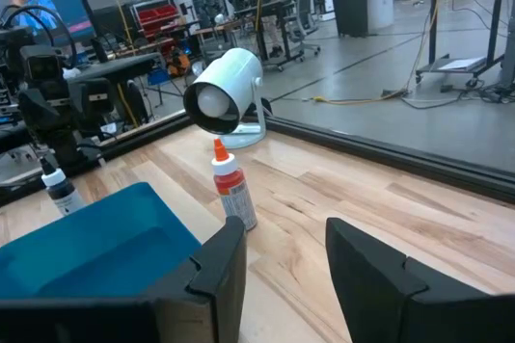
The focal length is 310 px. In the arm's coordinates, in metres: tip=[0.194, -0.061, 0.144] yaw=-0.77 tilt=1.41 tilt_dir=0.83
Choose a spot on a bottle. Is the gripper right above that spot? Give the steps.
Bottle: pixel (230, 182)
Going straight down, the gripper lands: below the picture
Offset right in the picture ~ -0.060 m
Offset up in the picture ~ 0.217 m
Picture right, in the arm's axes = (cos(yaw), sin(yaw)) = (cos(-0.77), sin(-0.77)) = (0.718, -0.696)
Picture up, in the arm's axes = (-sin(yaw), cos(yaw)) = (0.696, 0.718)
Move = offset right * picture right + offset up * picture up = -0.060 * (0.718, -0.696) + 0.217 * (0.696, 0.718) = (0.108, 0.198) m
Goal = tip + move = (0.194, -0.061) + (0.108, 0.198) = (0.302, 0.137) m
Distance to move = sqrt(0.108**2 + 0.198**2) = 0.226 m
Lined up (within 0.02 m)? 0.226 >= 0.02, so no
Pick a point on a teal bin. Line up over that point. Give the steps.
Teal bin: pixel (97, 254)
Going straight down, the gripper lands: below the picture
Offset right in the picture ~ -0.260 m
Offset up in the picture ~ 0.220 m
Picture right, in the arm's axes = (cos(yaw), sin(yaw)) = (cos(-0.77), sin(-0.77)) = (0.718, -0.696)
Picture up, in the arm's axes = (-sin(yaw), cos(yaw)) = (0.696, 0.718)
Move = offset right * picture right + offset up * picture up = -0.260 * (0.718, -0.696) + 0.220 * (0.696, 0.718) = (-0.034, 0.339) m
Goal = tip + move = (0.194, -0.061) + (-0.034, 0.339) = (0.160, 0.278) m
Distance to move = sqrt((-0.034)**2 + 0.339**2) = 0.341 m
Lined up to begin with (within 0.02 m)? 0.341 >= 0.02, so no
